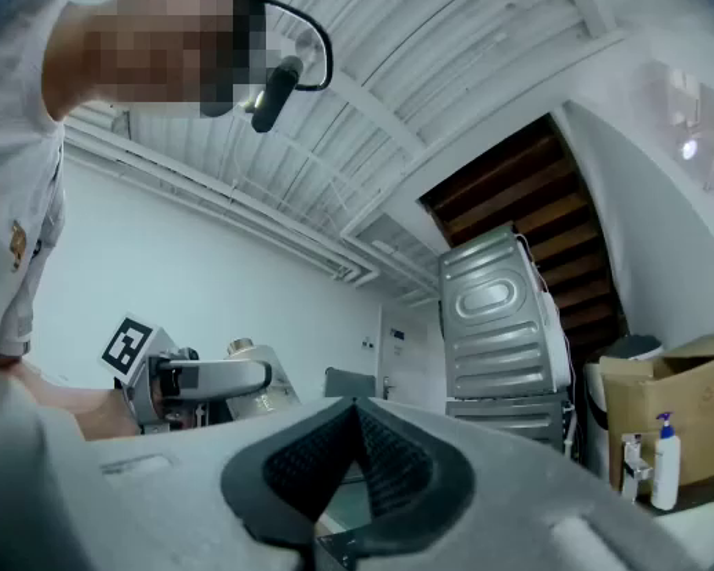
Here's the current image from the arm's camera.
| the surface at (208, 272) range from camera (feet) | 5.7 |
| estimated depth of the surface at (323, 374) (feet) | 6.7 |
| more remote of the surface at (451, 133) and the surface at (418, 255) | surface at (418, 255) |
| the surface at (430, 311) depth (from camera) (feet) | 11.1 |
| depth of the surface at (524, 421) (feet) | 1.9 |
